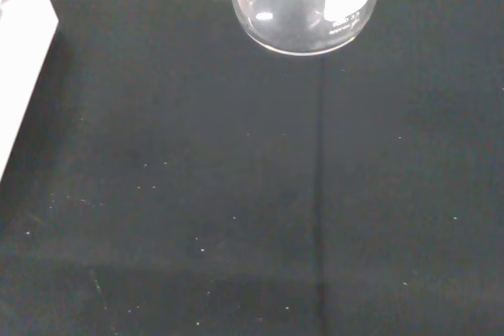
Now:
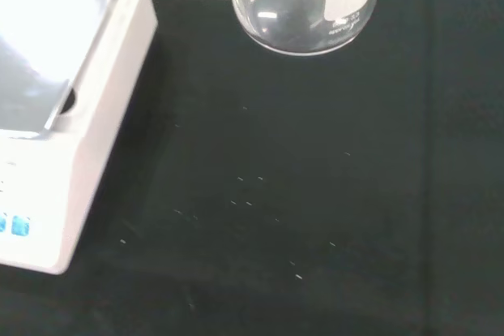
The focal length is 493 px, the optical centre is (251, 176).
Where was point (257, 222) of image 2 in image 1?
[160, 203]
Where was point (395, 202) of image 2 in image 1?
[289, 174]
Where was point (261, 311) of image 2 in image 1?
[165, 284]
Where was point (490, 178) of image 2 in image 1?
[374, 146]
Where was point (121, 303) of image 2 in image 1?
[27, 290]
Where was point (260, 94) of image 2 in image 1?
[160, 84]
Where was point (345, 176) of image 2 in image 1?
[243, 154]
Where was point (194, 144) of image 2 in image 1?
[97, 135]
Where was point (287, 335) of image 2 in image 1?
[190, 304]
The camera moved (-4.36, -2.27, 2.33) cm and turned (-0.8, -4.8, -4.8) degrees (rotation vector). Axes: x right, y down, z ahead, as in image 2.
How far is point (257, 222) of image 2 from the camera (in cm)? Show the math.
In image 1: (160, 203)
Lens distortion: small
Without the rotation = (160, 203) rotated by (0.8, 4.8, 4.8) degrees = (201, 190)
Disparity in x = 201 - 257 = -56 px
Pixels from centre = 201 - 251 = -50 px
Depth = (focal length × move right - pixels from centre × move ahead) / disparity = (493 × (-4.36) - (-50) × 2.33) / (-56) = (-2149.48 - (-116.5)) / (-56) = -2032.98 / (-56) = 36.3 cm
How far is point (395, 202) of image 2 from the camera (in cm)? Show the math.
In image 1: (289, 174)
Lens distortion: small
Without the rotation = (289, 174) rotated by (0.8, 4.8, 4.8) degrees = (331, 172)
Disparity in x = 331 - 395 = -64 px
Pixels from centre = 331 - 251 = 80 px
Depth = (focal length × move right - pixels from centre × move ahead) / disparity = (493 × (-4.36) - 80 × 2.33) / (-64) = (-2149.48 - 186.4) / (-64) = -2335.88 / (-64) = 36.5 cm
